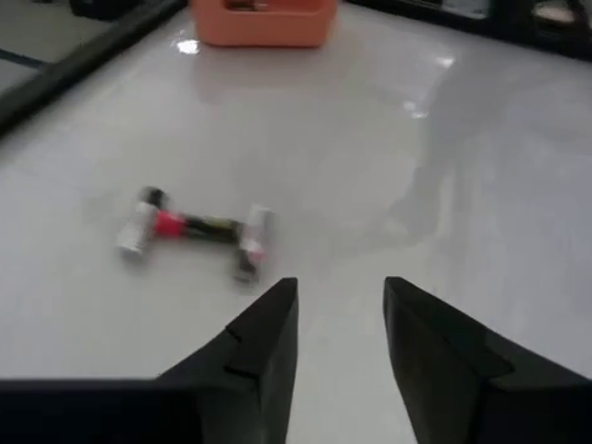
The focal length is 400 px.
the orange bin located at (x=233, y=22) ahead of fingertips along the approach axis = 12.6 in.
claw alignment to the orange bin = Left 2.9 in, up 4.2 in.
